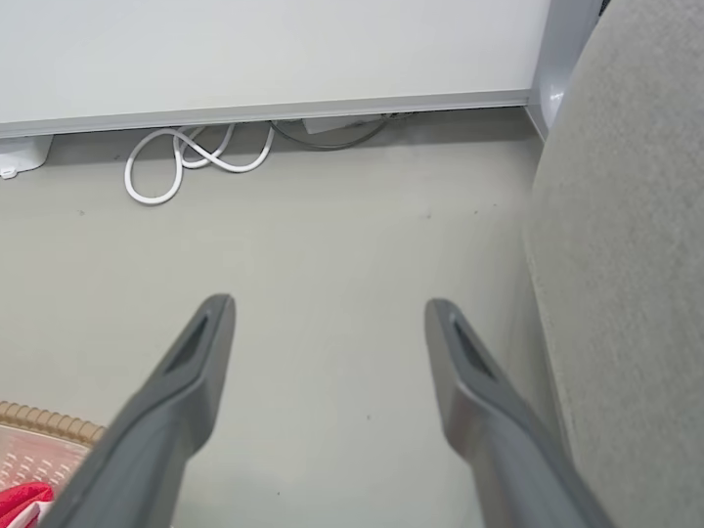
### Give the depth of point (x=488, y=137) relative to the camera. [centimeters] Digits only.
65.1

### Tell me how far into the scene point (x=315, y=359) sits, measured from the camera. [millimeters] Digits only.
435

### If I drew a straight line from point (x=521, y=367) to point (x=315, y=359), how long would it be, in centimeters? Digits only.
18.2

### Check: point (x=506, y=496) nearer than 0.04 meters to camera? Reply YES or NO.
NO.

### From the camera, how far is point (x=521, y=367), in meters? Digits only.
0.417

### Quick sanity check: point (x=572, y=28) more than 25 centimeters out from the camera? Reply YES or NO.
YES.

